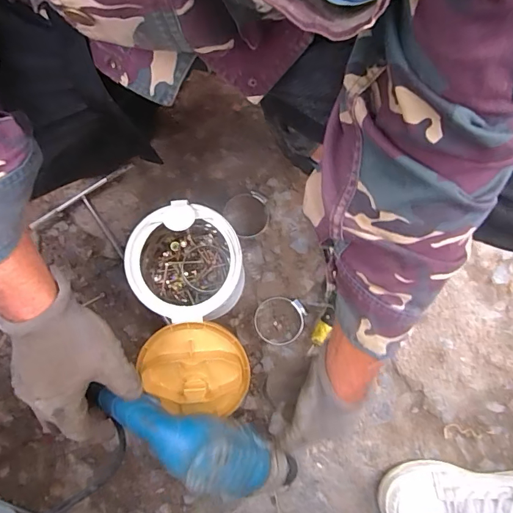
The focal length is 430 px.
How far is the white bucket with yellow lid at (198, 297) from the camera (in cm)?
54.8
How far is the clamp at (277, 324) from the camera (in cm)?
62.5
